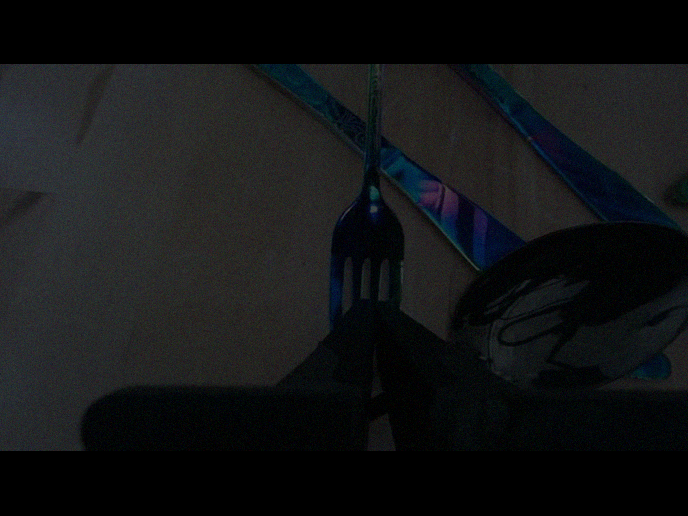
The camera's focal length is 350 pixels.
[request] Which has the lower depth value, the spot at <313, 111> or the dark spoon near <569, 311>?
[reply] dark spoon near <569, 311>
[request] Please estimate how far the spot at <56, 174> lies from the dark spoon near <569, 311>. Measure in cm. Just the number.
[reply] 18.1
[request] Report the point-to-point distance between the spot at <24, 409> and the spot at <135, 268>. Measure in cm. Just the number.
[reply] 5.1
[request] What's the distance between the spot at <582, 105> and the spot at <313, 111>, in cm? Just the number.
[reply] 11.1
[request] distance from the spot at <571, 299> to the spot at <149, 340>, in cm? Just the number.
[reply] 12.8
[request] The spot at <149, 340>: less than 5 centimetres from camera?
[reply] no
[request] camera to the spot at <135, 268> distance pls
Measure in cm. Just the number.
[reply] 11.9
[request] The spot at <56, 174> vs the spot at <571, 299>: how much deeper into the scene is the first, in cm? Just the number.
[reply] 3.1
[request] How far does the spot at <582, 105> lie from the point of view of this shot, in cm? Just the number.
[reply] 14.4
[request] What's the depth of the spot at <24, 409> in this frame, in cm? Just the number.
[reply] 10.5
